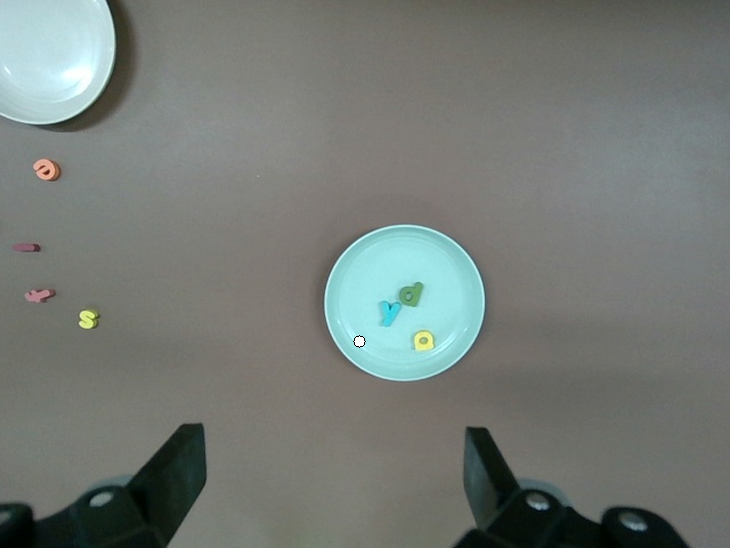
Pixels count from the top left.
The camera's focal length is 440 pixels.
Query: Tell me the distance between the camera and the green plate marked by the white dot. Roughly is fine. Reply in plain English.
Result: That's 57 centimeters.
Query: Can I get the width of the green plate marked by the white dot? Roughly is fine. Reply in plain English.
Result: It measures about 20 centimeters.
